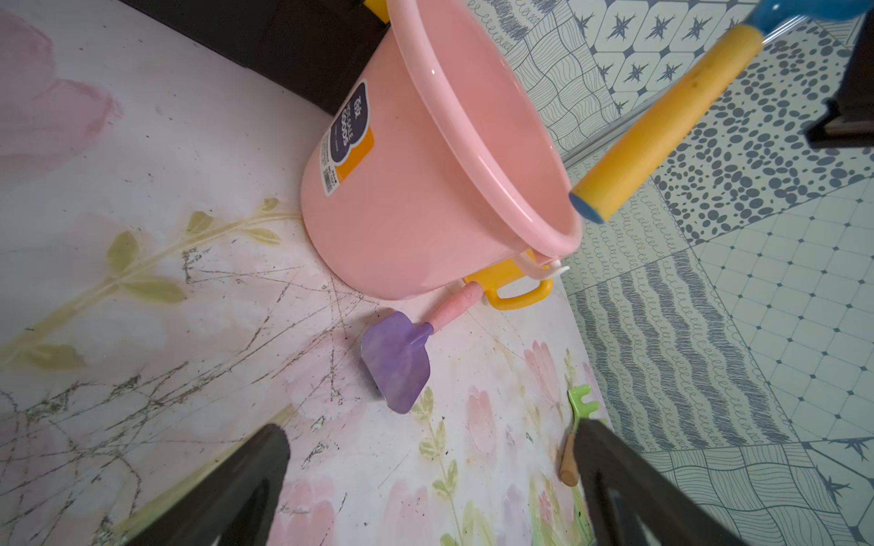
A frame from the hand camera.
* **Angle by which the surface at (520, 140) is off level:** 81 deg
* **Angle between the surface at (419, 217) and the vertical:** 7 deg
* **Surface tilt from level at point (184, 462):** 0 deg
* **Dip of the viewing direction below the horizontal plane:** 36 deg
